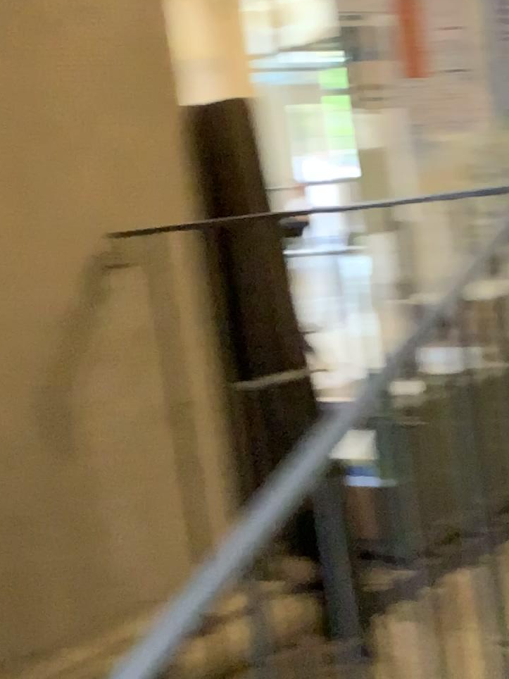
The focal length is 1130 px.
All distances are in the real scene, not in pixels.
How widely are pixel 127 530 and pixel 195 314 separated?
1.44 ft

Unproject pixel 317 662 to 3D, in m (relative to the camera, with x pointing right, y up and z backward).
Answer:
(0.13, -0.66, -2.30)

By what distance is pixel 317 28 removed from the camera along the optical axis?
2.82 meters

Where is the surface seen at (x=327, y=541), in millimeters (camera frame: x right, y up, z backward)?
(99, -271, -1518)

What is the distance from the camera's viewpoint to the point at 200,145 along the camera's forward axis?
7.99 feet

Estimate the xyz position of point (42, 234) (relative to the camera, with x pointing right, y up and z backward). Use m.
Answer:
(-0.37, 0.18, -1.98)

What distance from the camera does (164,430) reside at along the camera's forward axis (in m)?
2.18

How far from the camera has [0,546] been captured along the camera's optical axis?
1924 mm

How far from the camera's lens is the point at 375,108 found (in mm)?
2953

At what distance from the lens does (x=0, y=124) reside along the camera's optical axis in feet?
6.32

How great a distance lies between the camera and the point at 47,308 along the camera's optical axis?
1.99 meters

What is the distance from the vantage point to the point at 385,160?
2968mm

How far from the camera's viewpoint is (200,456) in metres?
2.24
